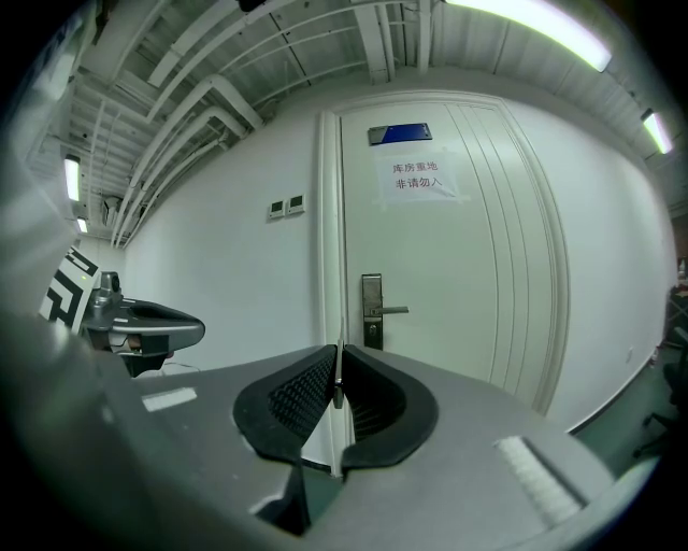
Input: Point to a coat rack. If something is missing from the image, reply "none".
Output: none
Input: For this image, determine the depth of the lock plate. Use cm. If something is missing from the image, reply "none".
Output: Along the camera's viewing axis, the lock plate is 54.7 centimeters out.
